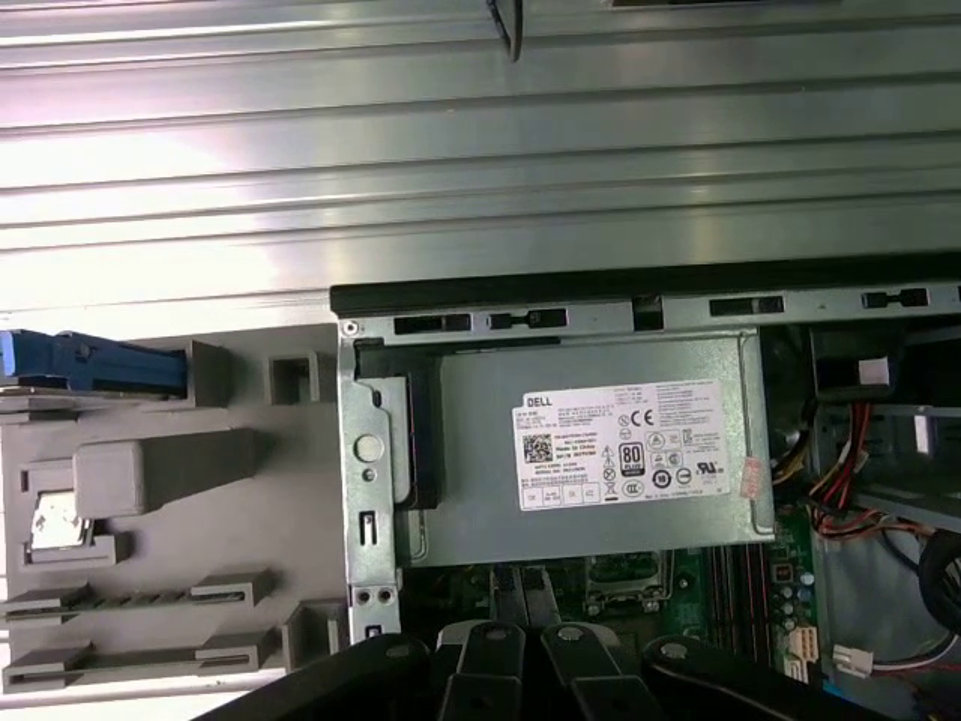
the power supply at (586, 452) longest dimension (cm) = 12
width of the power supply at (586, 452) in scene (cm) = 8
